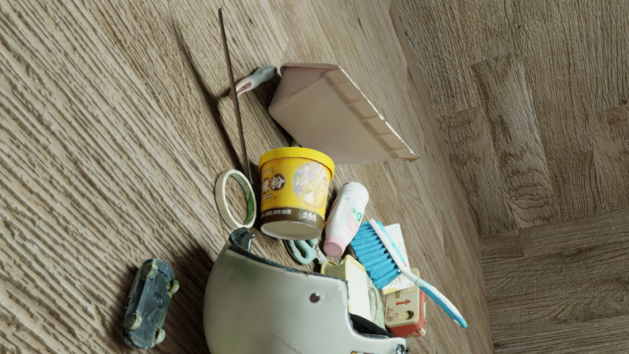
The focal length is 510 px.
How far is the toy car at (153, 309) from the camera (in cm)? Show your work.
Edges: (162, 260), (137, 348)
Actual size parallel to the image plane ≈ 9.0 cm
Size in the image = √((162 − 137)² + (348 − 260)²) = 91 px
Depth = focal length × actual size / size in the image = 510 × 9.0 / 91 = 50.4 cm
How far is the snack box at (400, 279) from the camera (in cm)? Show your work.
Edges: (384, 226), (398, 290)
Actual size parallel to the image plane ≈ 15.9 cm
Size in the image = √((398 − 384)² + (290 − 226)²) = 66 px
Depth = focal length × actual size / size in the image = 510 × 15.9 / 66 = 122.9 cm
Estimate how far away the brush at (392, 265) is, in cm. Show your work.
Edges: (369, 220), (465, 327)
Actual size parallel to the image plane ≈ 28.1 cm
Size in the image = √((465 − 369)² + (327 − 220)²) = 144 px
Depth = focal length × actual size / size in the image = 510 × 28.1 / 144 = 99.5 cm
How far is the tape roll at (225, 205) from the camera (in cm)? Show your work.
Edges: (229, 169), (247, 228)
Actual size parallel to the image plane ≈ 8.6 cm
Size in the image = √((247 − 229)² + (228 − 169)²) = 62 px
Depth = focal length × actual size / size in the image = 510 × 8.6 / 62 = 70.7 cm
